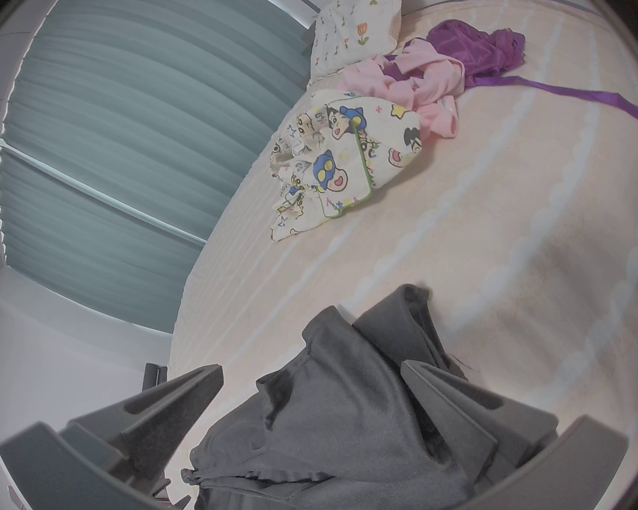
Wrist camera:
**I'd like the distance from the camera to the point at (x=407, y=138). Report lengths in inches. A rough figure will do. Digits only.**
7

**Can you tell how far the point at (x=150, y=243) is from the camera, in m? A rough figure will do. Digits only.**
1.35

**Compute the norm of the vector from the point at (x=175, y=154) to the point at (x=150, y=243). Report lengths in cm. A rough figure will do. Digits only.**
79

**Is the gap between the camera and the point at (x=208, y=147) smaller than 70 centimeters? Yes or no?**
No

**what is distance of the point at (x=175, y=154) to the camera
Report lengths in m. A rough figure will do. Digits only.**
1.09

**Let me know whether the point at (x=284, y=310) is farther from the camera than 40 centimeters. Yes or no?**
No

